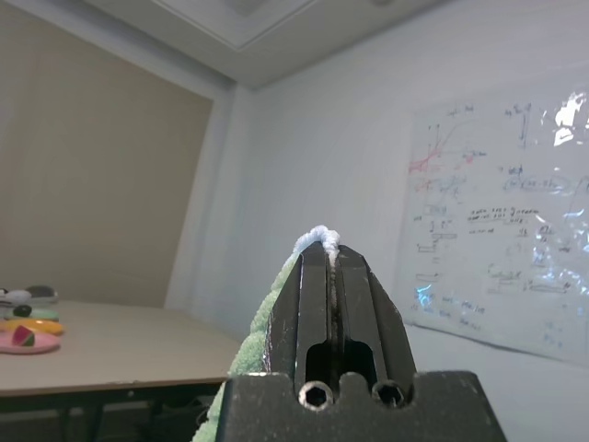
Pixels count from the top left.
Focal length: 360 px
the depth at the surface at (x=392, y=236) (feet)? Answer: 5.0
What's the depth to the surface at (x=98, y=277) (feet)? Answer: 6.6
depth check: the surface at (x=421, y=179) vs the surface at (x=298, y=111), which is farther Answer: surface at (x=298, y=111)
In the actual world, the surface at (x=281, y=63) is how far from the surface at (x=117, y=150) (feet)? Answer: 3.6
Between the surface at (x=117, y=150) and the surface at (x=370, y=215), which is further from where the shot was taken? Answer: surface at (x=117, y=150)
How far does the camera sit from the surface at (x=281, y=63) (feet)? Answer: 7.2
